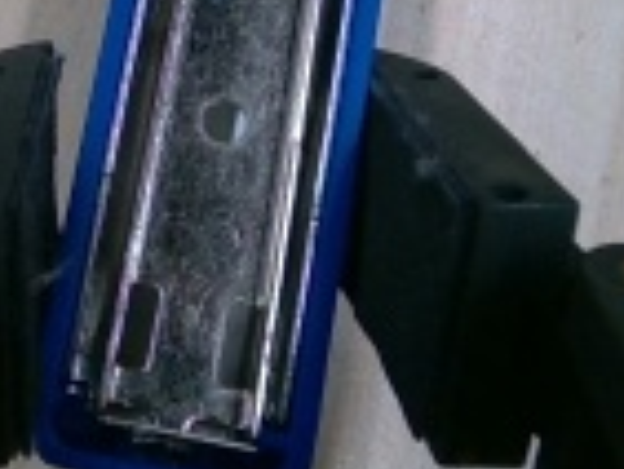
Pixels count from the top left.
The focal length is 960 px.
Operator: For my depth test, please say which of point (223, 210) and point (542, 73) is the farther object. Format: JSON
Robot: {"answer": "point (542, 73)"}
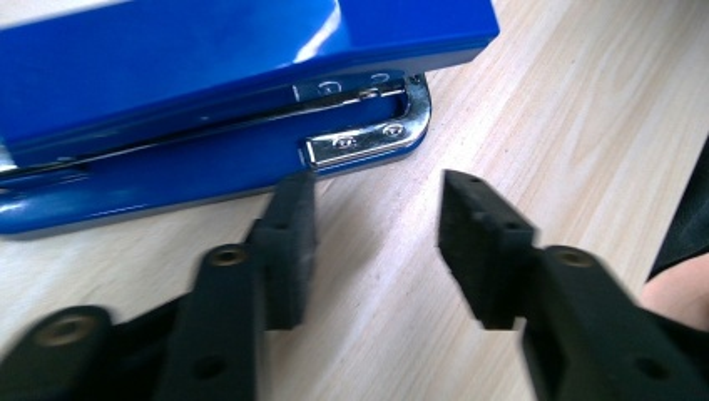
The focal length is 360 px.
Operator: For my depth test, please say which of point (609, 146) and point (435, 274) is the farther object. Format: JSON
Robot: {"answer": "point (609, 146)"}
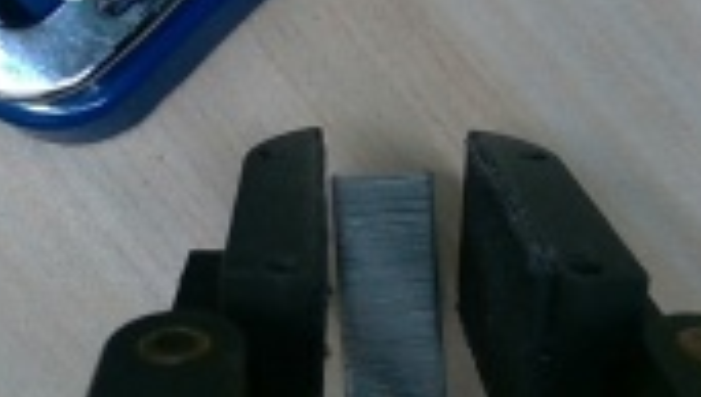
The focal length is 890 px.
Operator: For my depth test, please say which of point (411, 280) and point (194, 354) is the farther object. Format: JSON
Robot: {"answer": "point (411, 280)"}
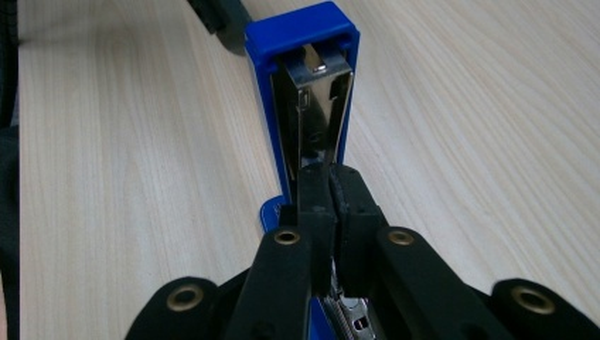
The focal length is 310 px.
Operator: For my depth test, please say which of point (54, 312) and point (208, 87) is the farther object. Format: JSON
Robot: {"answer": "point (208, 87)"}
